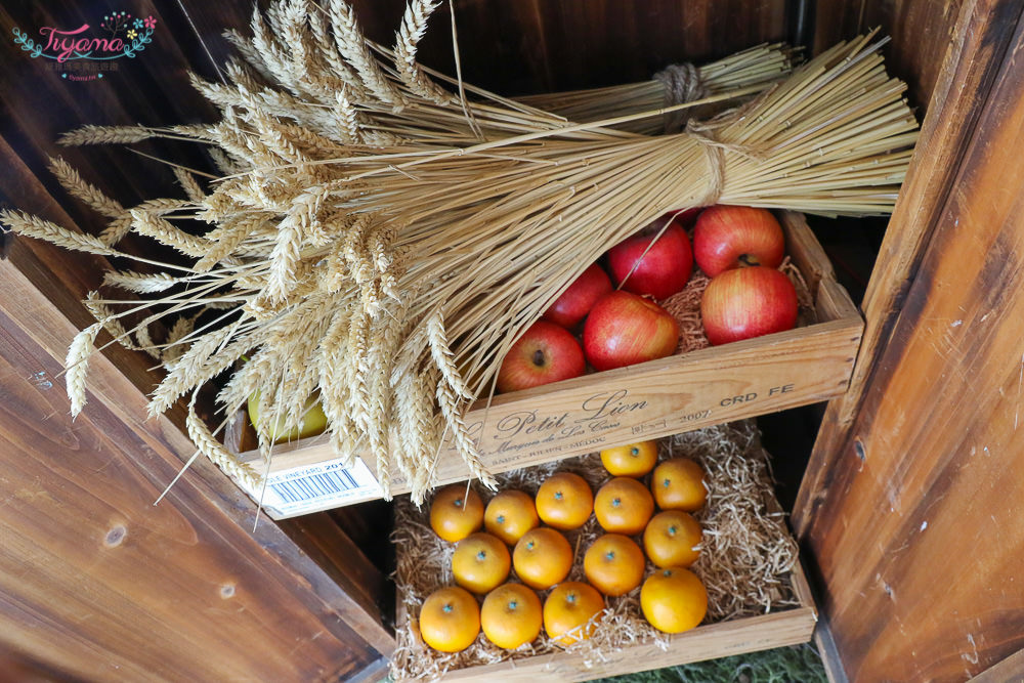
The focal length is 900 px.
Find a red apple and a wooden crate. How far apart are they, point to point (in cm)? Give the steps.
Red apple: at (628, 331), depth: about 71.1 cm
Wooden crate: at (615, 401), depth: about 69.1 cm
Difference across the image: about 5.6 cm
Depth difference = 71.1 - 69.1 = 2.0 cm
Straight-line distance = sqrt(difference across the image^2 + depth difference^2) = sqrt(5.6^2 + 2.0^2) = 5.9 cm
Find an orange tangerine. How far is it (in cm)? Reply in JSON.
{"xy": [450, 620], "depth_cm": 87.8}
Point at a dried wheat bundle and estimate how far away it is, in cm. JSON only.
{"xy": [671, 90], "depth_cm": 78.8}
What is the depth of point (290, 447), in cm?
68.3
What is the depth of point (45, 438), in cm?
66.5
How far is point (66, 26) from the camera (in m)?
0.622
